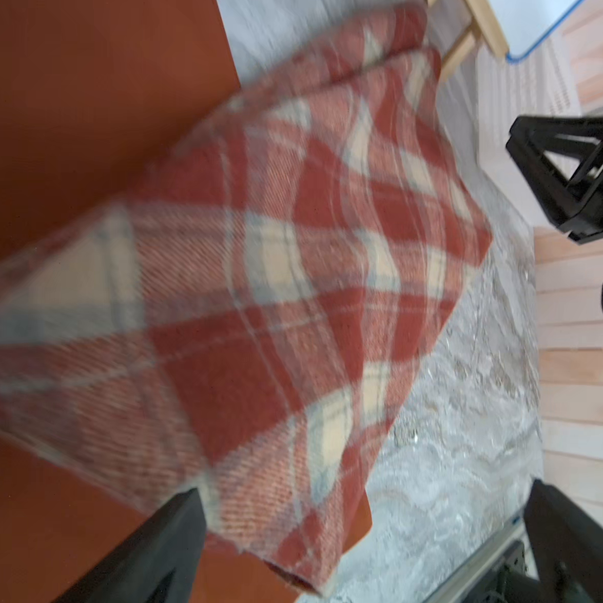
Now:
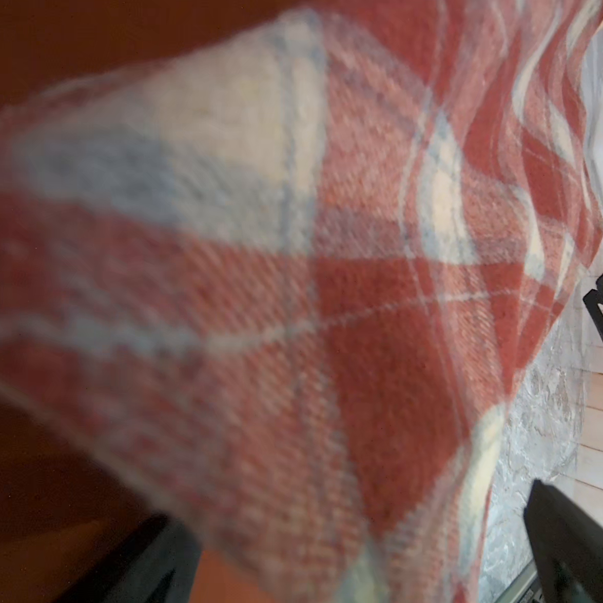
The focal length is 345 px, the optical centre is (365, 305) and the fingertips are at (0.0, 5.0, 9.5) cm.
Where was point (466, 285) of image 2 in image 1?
[306, 313]
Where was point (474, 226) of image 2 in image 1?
[312, 269]
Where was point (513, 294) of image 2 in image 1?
[351, 310]
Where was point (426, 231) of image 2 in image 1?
[258, 286]
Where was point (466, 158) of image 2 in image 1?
[300, 224]
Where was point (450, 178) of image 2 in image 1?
[283, 244]
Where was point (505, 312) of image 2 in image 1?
[342, 324]
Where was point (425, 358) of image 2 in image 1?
[249, 366]
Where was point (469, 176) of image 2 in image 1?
[307, 235]
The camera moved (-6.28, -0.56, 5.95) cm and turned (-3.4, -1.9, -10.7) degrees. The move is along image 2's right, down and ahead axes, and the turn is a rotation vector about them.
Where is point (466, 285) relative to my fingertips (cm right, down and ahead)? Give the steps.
Same point in image 1: (306, 313)
Lens distortion: small
With the camera's turn undone = (306, 313) rotated by (3.4, 1.9, 10.7) degrees = (319, 283)
Parallax in x = 319 - 466 = -147 px
Pixels from centre = 319 - 365 = -46 px
Depth = (focal length × move right - pixels from centre × move ahead) / parallax = (345 × (-6.28) - (-46) × 5.95) / (-147) = (-2166.6 - (-273.7)) / (-147) = -1892.9 / (-147) = 12.9 cm
Right of the camera = (x - centre x) × depth / focal length = (466 - 365) × 12.9 / 345 = 3.8 cm
Down from the camera = (y - centre y) × depth / focal length = (285 - 305) × 12.9 / 345 = -0.7 cm
From the fingertips = (right, down, depth) - fingertips = (3.8, -0.7, 12.9) - (0.0, 5.0, 9.5) = (3.8, -5.7, 3.4) cm
Between the fingers? no
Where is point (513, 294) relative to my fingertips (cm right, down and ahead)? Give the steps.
Same point in image 1: (351, 310)
Lens distortion: small
With the camera's turn undone = (351, 310) rotated by (3.4, 1.9, 10.7) degrees = (364, 288)
Parallax in x = 364 - 513 = -149 px
Pixels from centre = 364 - 365 = -1 px
Depth = (focal length × move right - pixels from centre × move ahead) / parallax = (345 × (-6.28) - (-1) × 5.95) / (-149) = (-2166.6 - (-5.95)) / (-149) = -2160.65 / (-149) = 14.5 cm
Right of the camera = (x - centre x) × depth / focal length = (513 - 365) × 14.5 / 345 = 6.2 cm
Down from the camera = (y - centre y) × depth / focal length = (294 - 305) × 14.5 / 345 = -0.5 cm
From the fingertips = (right, down, depth) - fingertips = (6.2, -0.5, 14.5) - (0.0, 5.0, 9.5) = (6.2, -5.5, 5.0) cm
Between the fingers? no
